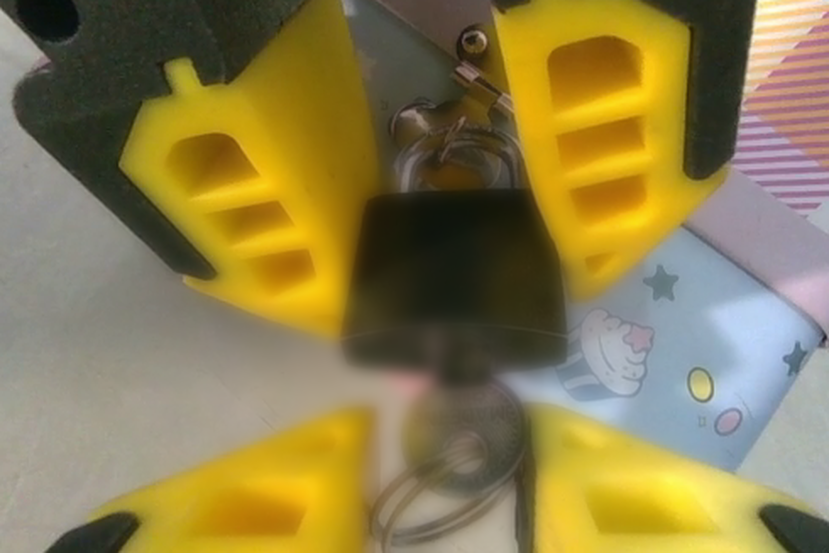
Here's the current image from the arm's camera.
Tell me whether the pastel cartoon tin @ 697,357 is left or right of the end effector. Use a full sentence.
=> With respect to the fingers, the pastel cartoon tin @ 697,357 is located on the right.
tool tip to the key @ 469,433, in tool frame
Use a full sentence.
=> From the current fingertip position, the key @ 469,433 is reached by moving 0.1 in to the right, 0.3 in up and 0.2 in back.
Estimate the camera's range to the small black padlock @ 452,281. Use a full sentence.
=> From the viewpoint of this photo, the small black padlock @ 452,281 is 3.7 in away.
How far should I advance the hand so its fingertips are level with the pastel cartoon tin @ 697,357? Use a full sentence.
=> Counting only the direction the gripper points, the pastel cartoon tin @ 697,357 is ahead of the jaw tips by 1.1 in.
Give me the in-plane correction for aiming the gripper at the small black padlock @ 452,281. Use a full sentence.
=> Lining up the fingers on the small black padlock @ 452,281 means moving them 0.0 in to the right and 0.8 in up.
